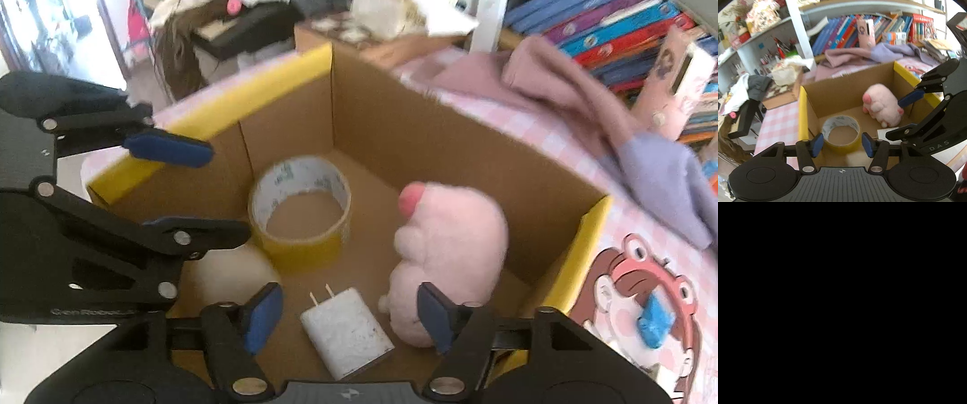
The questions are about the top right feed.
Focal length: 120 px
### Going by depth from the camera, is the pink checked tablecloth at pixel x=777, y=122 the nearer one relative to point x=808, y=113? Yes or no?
No

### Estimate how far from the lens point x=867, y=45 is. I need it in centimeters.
About 51.5 centimeters

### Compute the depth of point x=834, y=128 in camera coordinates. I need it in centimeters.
About 29.4 centimeters

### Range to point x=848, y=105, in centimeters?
About 31.7 centimeters

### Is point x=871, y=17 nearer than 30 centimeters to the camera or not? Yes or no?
No

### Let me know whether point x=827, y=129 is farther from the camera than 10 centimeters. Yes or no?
Yes

